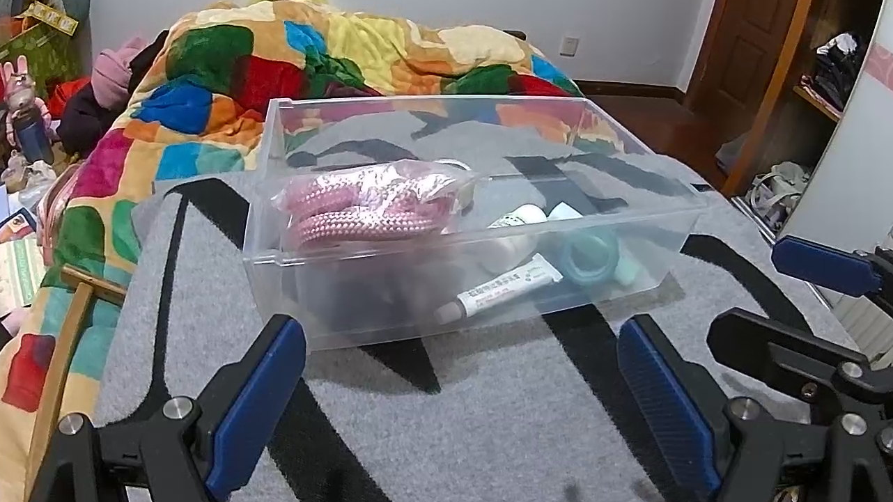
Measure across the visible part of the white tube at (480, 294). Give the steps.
Actual span ~ 6.4 cm
Edge pixels: (434, 313), (552, 266)
Span in the image = sqrt((552 - 434)**2 + (313 - 266)**2) = 127 px
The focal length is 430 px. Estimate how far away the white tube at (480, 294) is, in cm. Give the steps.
Distance = focal length * actual span / span in the image = 430 * 6.4 / 127 = 21.7 cm
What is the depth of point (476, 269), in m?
0.20
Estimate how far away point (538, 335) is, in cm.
23.1
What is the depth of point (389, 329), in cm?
20.6
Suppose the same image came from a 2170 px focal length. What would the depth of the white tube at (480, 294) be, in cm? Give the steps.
Distance = focal length * actual span / span in the image = 2170 * 6.4 / 127 = 109.4 cm
